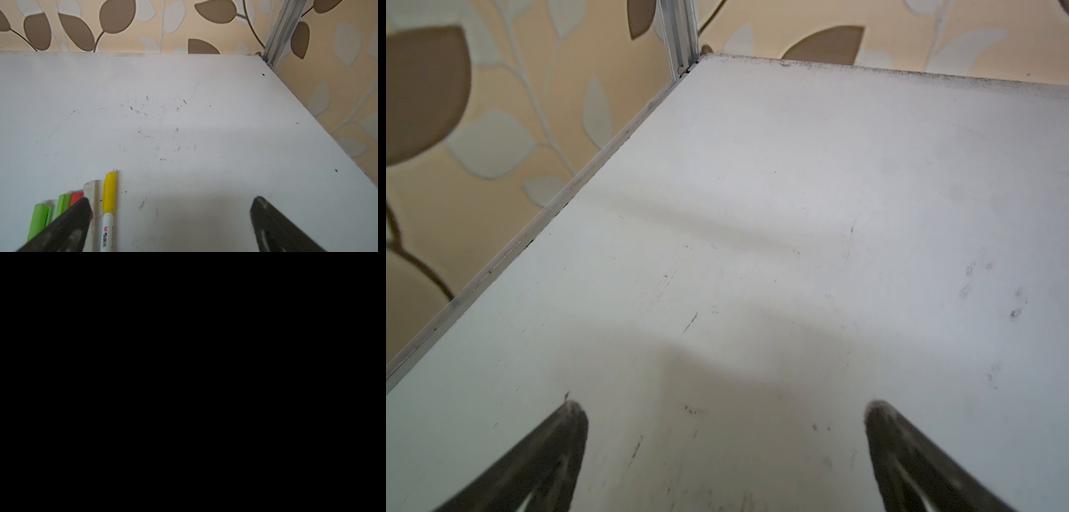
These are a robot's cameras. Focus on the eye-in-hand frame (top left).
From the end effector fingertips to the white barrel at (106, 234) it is 10.7 centimeters.
